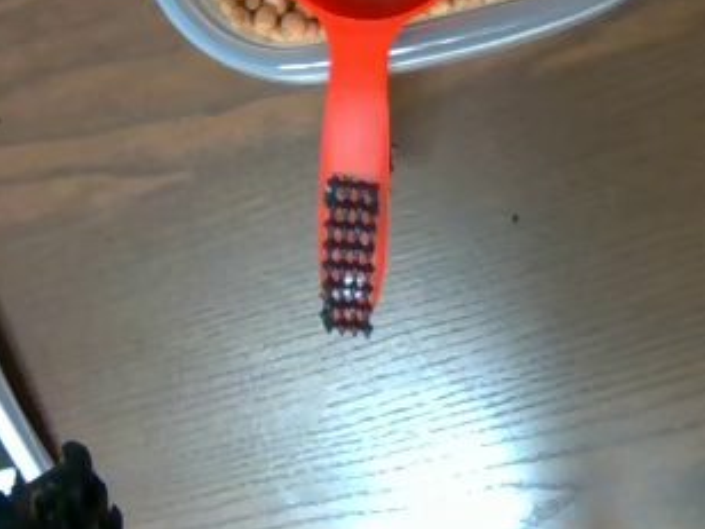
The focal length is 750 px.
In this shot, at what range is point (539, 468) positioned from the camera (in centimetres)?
32.1

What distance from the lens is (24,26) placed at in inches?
11.59

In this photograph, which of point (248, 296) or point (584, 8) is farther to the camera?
point (248, 296)

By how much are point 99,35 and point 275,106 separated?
70 mm

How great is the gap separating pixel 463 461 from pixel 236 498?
101 mm

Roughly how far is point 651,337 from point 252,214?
0.562 ft

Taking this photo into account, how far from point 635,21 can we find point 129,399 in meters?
0.258

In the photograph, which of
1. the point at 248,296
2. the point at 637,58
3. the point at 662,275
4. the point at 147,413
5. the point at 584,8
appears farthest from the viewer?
the point at 147,413

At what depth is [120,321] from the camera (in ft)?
1.065

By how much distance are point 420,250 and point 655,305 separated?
100 mm

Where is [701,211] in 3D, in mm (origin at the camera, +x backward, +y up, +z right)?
(-281, 21, 140)

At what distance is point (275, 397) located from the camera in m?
0.326

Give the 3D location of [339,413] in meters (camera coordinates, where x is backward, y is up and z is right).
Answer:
(-0.324, -0.063, -0.004)

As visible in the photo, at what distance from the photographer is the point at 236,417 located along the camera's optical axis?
331 mm

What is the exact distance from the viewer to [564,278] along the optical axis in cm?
29.6

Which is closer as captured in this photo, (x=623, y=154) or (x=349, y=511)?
(x=623, y=154)

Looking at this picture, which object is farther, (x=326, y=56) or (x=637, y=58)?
(x=637, y=58)

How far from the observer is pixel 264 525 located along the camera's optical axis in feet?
1.129

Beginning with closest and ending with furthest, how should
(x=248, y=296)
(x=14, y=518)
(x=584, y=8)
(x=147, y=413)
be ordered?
(x=14, y=518), (x=584, y=8), (x=248, y=296), (x=147, y=413)

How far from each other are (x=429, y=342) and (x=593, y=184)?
0.094 metres

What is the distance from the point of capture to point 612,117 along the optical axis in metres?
0.276

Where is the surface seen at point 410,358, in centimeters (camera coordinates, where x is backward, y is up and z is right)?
(-31.4, -3.9, 2.5)

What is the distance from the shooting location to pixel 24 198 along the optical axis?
12.35 inches
